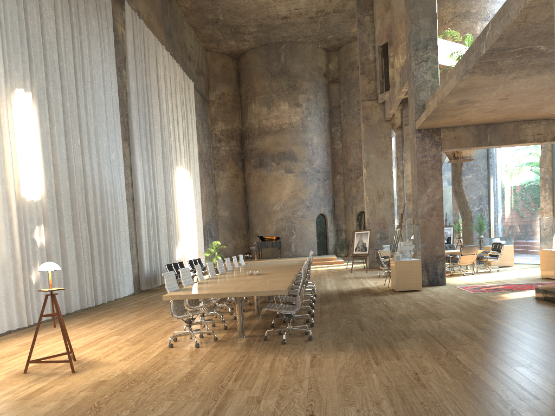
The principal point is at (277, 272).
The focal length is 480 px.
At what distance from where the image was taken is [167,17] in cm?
1878

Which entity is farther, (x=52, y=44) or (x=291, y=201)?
(x=291, y=201)

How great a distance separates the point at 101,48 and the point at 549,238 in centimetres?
5490

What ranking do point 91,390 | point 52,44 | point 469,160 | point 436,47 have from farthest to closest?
point 469,160 → point 436,47 → point 52,44 → point 91,390

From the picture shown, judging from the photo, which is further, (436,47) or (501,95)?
(436,47)

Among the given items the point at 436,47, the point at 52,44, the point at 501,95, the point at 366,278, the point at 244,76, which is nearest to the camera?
the point at 501,95

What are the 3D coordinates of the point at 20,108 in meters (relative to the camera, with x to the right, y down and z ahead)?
(-4.75, -3.03, 8.81)

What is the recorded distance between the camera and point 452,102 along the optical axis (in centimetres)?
930

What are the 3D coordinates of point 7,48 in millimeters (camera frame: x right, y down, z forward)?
(-4830, -4013, 8532)

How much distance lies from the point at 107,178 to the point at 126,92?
11.6ft

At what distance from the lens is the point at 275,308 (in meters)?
6.47

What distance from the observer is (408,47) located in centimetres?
1183

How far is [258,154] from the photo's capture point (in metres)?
25.7

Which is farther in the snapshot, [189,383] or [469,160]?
[469,160]

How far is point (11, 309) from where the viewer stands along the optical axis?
824cm

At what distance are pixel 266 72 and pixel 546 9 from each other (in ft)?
69.8

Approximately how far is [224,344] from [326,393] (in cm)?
257

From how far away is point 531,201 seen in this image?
32.5 meters

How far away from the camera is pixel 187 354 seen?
606cm

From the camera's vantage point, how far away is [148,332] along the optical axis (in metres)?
7.78

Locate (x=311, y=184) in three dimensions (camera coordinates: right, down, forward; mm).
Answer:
(1843, -4711, 25503)

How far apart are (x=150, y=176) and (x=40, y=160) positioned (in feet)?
20.1

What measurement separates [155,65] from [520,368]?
622 inches
